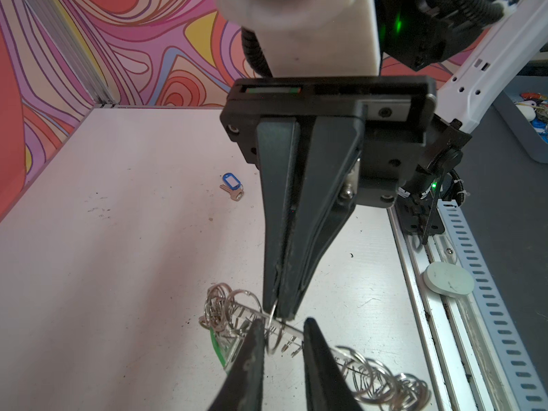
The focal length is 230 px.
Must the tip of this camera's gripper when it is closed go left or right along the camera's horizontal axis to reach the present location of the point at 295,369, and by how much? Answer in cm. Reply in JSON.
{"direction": "right", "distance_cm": 2.4}

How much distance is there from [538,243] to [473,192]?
0.378 ft

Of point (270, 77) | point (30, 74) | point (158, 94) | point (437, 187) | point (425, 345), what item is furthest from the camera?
point (158, 94)

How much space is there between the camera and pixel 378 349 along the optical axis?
0.30m

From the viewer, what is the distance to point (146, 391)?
0.29 metres

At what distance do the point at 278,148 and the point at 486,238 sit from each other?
0.45 meters

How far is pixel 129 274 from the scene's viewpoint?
0.37 meters

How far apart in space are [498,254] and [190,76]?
0.76m

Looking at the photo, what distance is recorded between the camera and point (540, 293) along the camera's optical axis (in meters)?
0.32

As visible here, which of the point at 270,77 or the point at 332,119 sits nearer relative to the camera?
the point at 332,119

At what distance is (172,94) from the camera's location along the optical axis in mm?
672

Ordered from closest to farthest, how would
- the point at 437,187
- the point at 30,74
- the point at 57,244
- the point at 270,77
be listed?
the point at 270,77, the point at 437,187, the point at 57,244, the point at 30,74

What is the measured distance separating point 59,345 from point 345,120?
0.44 meters

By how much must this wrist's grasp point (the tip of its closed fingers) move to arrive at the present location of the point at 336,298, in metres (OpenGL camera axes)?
(0.090, -0.078, -0.242)

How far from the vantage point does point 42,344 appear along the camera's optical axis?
1.077ft

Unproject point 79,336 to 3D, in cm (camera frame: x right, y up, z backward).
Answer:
(-26.5, -16.7, -33.0)

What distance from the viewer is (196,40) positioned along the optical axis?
0.56 m

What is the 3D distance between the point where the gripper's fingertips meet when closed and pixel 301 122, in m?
0.09

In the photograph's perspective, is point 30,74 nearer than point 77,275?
No

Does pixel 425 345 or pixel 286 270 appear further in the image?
pixel 425 345

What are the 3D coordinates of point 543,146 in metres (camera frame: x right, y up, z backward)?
(0.544, 0.111, -0.437)

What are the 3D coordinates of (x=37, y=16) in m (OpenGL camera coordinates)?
(-0.518, 0.388, -0.525)

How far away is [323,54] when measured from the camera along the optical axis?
0.10 m

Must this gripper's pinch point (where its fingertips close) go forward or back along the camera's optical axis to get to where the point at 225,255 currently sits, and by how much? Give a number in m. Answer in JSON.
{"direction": "forward", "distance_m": 0.288}

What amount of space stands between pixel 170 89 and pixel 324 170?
2.328 feet

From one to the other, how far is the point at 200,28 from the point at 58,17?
1.057ft

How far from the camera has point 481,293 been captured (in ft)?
1.07
